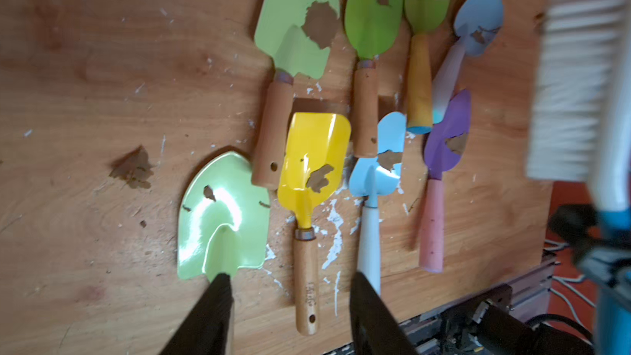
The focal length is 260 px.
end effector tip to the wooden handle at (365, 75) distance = 200 mm.
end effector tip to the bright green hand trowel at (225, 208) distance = 129 mm.
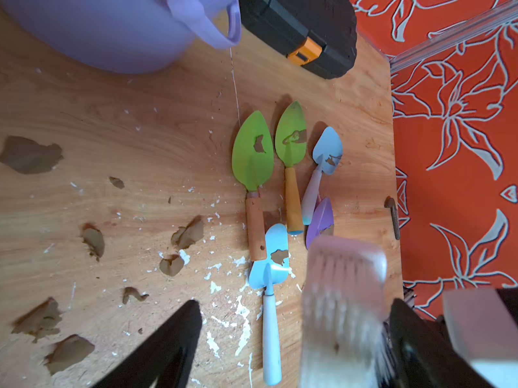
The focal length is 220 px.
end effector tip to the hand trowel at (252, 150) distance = 253 mm.
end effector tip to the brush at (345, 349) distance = 25 mm.
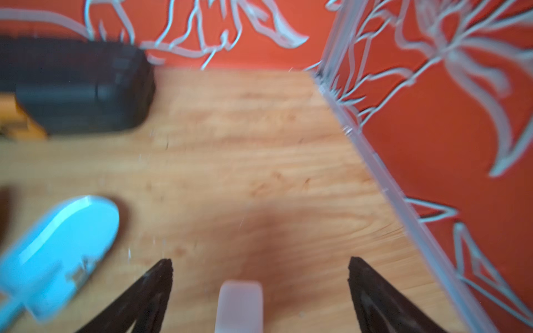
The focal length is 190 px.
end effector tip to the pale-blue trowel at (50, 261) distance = 202 mm.
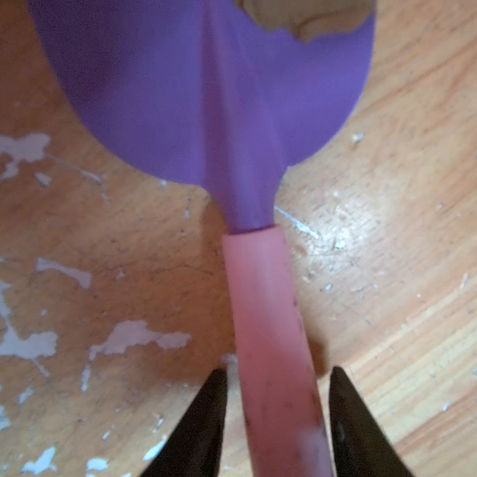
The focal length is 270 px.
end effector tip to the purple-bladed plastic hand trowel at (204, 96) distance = 88 mm.
